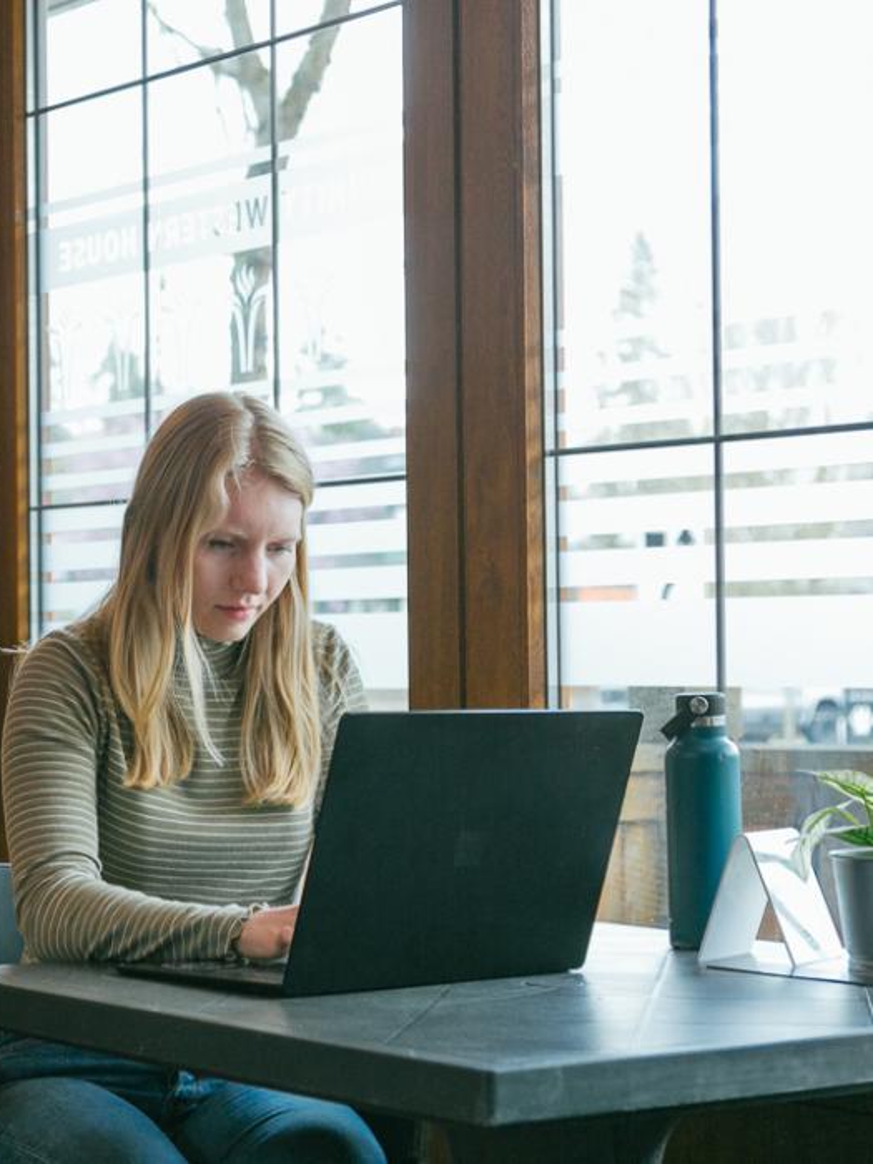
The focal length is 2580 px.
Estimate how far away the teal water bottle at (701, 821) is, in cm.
259.2
